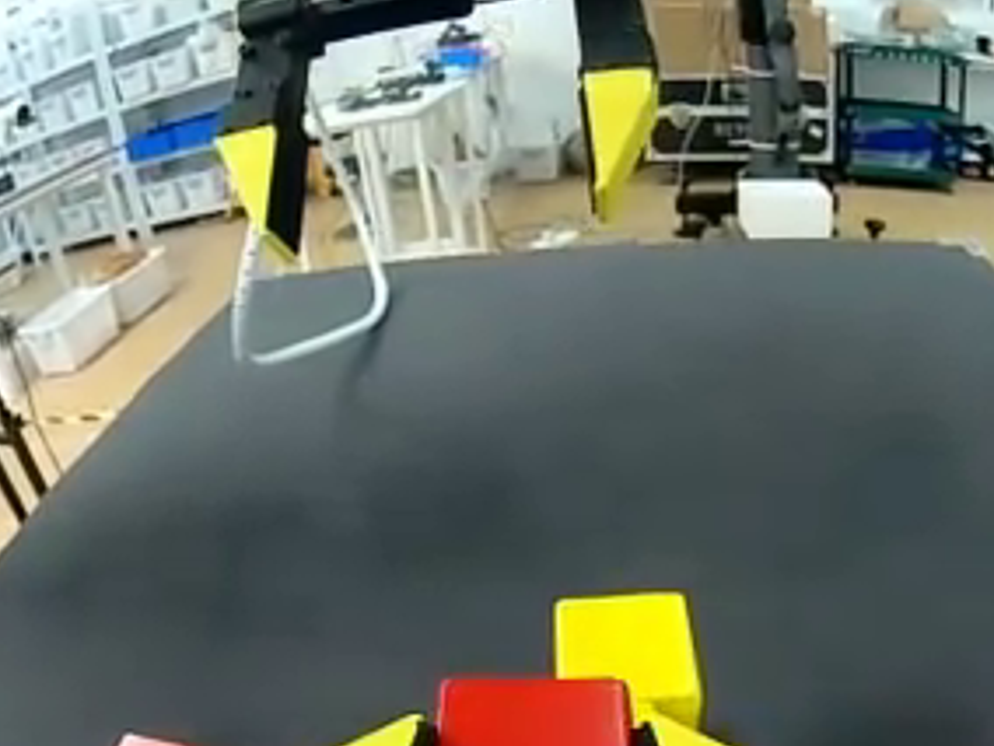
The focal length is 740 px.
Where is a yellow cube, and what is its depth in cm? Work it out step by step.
Position in the image: (635, 639)
Opposite edges: (557, 668), (693, 658)
Size in the image = √((693 − 557)² + (668 − 658)²) = 136 px
Actual size ≈ 2.9 cm
Distance from the camera = focal length × actual size / size in the image = 740 × 2.9 / 136 = 15.8 cm
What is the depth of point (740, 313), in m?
0.49
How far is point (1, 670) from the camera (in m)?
0.27
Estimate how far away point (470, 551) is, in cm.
31.9
